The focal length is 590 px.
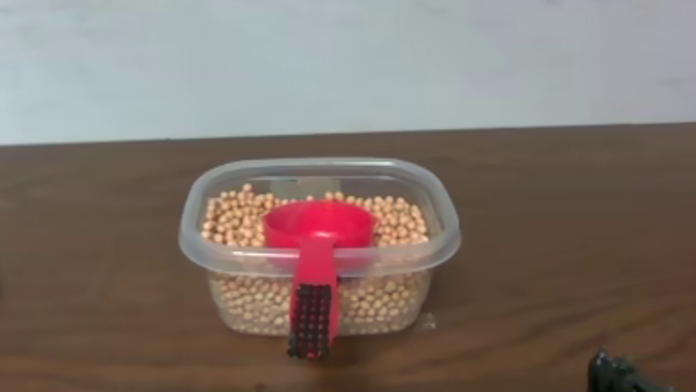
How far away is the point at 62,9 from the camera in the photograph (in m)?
0.527

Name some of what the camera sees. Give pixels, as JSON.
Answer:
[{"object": "red scoop", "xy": [315, 229]}]

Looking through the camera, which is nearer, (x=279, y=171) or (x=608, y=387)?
(x=608, y=387)

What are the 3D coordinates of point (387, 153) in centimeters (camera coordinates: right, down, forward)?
(3.7, -4.1, 58.7)

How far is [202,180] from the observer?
37.0 centimetres

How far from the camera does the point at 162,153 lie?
573mm

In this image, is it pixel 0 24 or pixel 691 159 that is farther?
pixel 691 159

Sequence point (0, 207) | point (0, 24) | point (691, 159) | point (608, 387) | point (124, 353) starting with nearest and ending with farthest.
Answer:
point (608, 387) → point (124, 353) → point (0, 207) → point (0, 24) → point (691, 159)

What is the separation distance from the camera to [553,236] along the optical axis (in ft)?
1.522

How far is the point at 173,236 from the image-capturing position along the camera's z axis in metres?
0.443

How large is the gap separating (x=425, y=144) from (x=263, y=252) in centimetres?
34.5

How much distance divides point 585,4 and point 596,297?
331mm

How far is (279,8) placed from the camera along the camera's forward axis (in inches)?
22.00

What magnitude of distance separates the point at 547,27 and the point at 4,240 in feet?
1.759

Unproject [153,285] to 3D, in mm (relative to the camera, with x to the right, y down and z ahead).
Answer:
(-134, 61, 388)

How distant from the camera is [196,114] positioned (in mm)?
596

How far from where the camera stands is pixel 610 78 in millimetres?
643

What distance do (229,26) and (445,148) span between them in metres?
0.244
